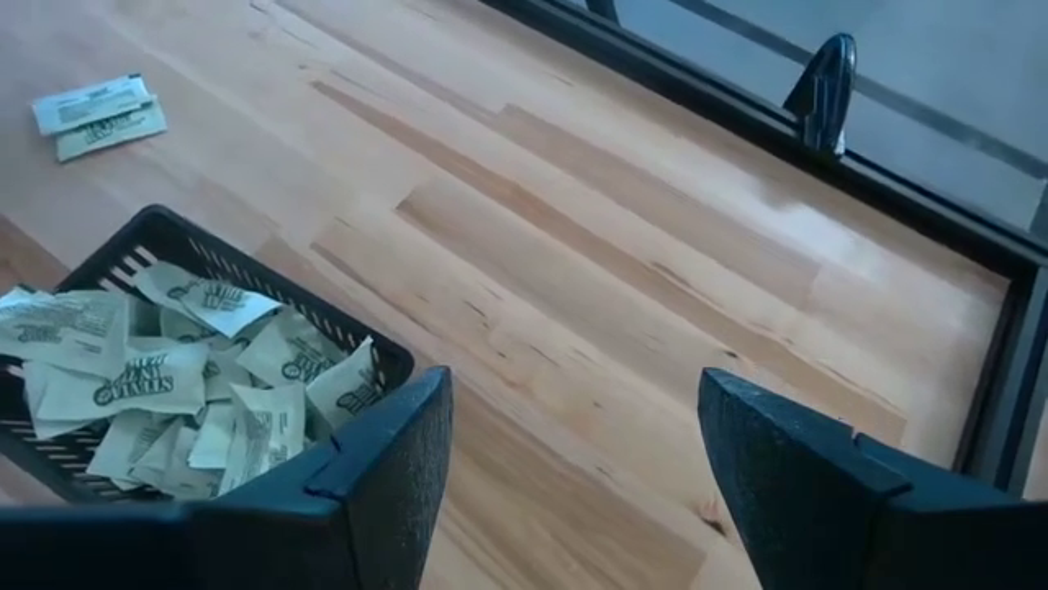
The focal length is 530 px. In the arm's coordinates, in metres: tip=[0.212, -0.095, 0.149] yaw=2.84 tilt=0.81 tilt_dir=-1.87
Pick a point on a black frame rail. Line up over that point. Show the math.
Black frame rail: pixel (999, 436)
Going straight down, the gripper lands at: (555, 482)
Offset right in the picture ≈ 0.223 m
Offset up in the picture ≈ 0.021 m
Picture right, in the arm's axes = (cos(yaw), sin(yaw)) = (cos(2.84), sin(2.84)) = (-0.955, 0.297)
Picture up, in the arm's axes = (-sin(yaw), cos(yaw)) = (-0.297, -0.955)
Move = offset right × picture right + offset up × picture up = 0.223 × (-0.955, 0.297) + 0.021 × (-0.297, -0.955) = (-0.219, 0.046) m
Target = tip + move = (0.212, -0.095) + (-0.219, 0.046) = (-0.007, -0.049) m
Length of the move = √((-0.219)² + 0.046²) = 0.224 m
Already lined up (within 0.02 m)? 0.224 ≥ 0.02, so no
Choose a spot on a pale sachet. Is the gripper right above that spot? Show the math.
Pale sachet: pixel (63, 328)
Going straight down, the gripper lands at: (555, 482)
Offset right in the picture ≈ -0.210 m
Offset up in the picture ≈ 0.051 m
Picture right, in the arm's axes = (cos(yaw), sin(yaw)) = (cos(2.84), sin(2.84)) = (-0.955, 0.297)
Picture up, in the arm's axes = (-sin(yaw), cos(yaw)) = (-0.297, -0.955)
Move = offset right × picture right + offset up × picture up = -0.210 × (-0.955, 0.297) + 0.051 × (-0.297, -0.955) = (0.185, -0.111) m
Target = tip + move = (0.212, -0.095) + (0.185, -0.111) = (0.397, -0.206) m
Length of the move = √(0.185² + (-0.111)²) = 0.216 m
Lined up (within 0.02 m)? 0.216 ≥ 0.02, so no
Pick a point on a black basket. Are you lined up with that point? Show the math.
Black basket: pixel (158, 236)
Going straight down, the gripper lands at: (555, 482)
Offset right in the picture ≈ -0.195 m
Offset up in the picture ≈ 0.104 m
Picture right, in the arm's axes = (cos(yaw), sin(yaw)) = (cos(2.84), sin(2.84)) = (-0.955, 0.297)
Picture up, in the arm's axes = (-sin(yaw), cos(yaw)) = (-0.297, -0.955)
Move = offset right × picture right + offset up × picture up = -0.195 × (-0.955, 0.297) + 0.104 × (-0.297, -0.955) = (0.155, -0.157) m
Target = tip + move = (0.212, -0.095) + (0.155, -0.157) = (0.367, -0.252) m
Length of the move = √(0.155² + (-0.157)²) = 0.221 m
Lined up (within 0.02 m)? 0.221 ≥ 0.02, so no
